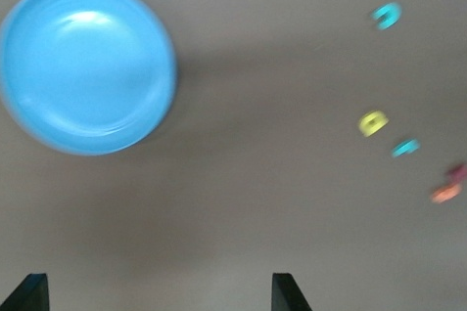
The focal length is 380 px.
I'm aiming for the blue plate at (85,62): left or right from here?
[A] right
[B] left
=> B
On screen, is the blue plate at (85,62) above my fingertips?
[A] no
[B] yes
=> B
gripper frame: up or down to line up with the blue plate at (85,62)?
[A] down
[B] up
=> B
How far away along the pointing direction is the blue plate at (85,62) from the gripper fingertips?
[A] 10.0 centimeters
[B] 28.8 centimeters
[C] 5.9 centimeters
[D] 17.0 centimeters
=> B
